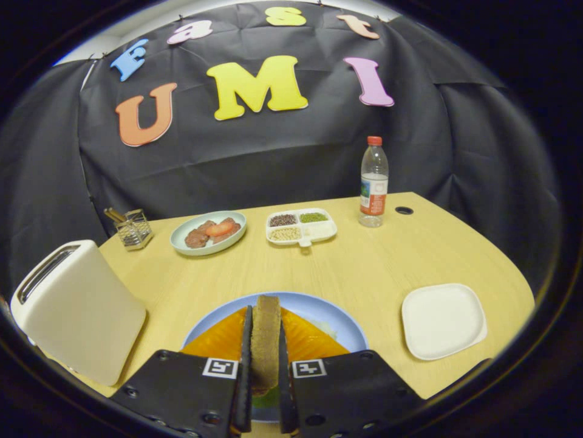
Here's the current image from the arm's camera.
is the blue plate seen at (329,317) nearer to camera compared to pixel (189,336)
No.

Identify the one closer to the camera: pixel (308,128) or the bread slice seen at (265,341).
The bread slice seen at (265,341).

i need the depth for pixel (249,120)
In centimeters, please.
61.4 cm.

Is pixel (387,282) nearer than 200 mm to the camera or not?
No.

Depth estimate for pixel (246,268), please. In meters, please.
0.345 m.

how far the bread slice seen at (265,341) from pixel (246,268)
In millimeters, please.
265 mm.

